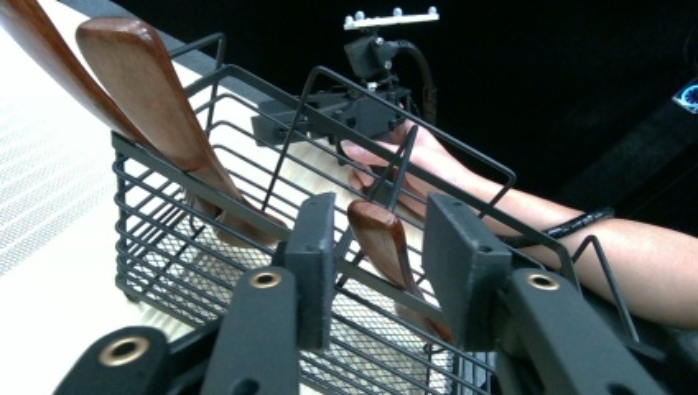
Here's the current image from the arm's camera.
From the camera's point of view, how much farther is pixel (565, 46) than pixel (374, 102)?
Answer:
about 61.9 cm
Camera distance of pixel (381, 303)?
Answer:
about 27.1 cm
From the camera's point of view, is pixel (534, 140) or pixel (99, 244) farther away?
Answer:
pixel (534, 140)
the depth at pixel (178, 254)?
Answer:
about 22.6 cm
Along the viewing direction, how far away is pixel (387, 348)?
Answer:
about 24.8 cm
